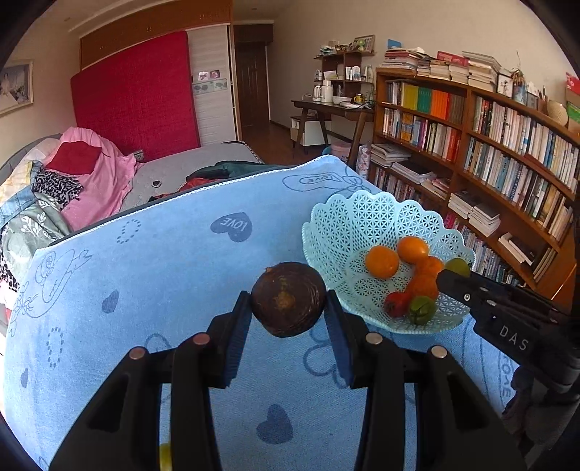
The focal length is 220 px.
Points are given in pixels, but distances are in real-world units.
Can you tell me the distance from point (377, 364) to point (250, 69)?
571.2cm

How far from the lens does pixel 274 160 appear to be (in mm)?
2619

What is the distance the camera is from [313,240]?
0.242 metres

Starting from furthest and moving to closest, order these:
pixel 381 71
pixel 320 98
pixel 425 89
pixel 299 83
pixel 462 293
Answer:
pixel 299 83 → pixel 320 98 → pixel 381 71 → pixel 425 89 → pixel 462 293

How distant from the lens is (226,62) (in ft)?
7.755

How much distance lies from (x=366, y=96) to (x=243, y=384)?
2.367 meters

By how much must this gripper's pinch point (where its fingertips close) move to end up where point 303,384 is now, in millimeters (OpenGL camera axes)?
(14, -94, -37)

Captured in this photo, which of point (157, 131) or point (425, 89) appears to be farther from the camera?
point (157, 131)

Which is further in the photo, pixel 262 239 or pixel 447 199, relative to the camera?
pixel 447 199

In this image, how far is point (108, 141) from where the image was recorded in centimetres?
140.6

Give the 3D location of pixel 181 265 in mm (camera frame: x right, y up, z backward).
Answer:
(-142, -34, -275)

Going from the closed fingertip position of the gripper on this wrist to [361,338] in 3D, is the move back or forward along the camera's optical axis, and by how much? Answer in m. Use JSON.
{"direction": "back", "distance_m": 0.051}

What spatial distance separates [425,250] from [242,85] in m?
5.447

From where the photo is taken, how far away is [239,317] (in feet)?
0.312

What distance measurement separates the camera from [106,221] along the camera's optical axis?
0.371m

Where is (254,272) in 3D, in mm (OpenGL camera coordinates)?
(-40, -40, -265)

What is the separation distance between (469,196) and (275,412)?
1.494 m

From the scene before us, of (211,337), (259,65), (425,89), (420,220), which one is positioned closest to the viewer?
(211,337)

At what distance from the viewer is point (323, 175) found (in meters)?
0.448

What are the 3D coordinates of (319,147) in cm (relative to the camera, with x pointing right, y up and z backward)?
(42.9, 123.9, -279.2)

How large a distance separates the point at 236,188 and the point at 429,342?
1.346 ft

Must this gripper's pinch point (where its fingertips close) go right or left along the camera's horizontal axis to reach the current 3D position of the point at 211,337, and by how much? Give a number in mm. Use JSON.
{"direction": "left", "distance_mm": 30}

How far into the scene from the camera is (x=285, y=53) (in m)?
3.083

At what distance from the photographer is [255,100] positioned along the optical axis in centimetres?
449.0

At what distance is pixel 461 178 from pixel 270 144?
2.786 metres

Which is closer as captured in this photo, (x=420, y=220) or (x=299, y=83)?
(x=420, y=220)

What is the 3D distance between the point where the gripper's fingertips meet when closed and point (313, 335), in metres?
0.097
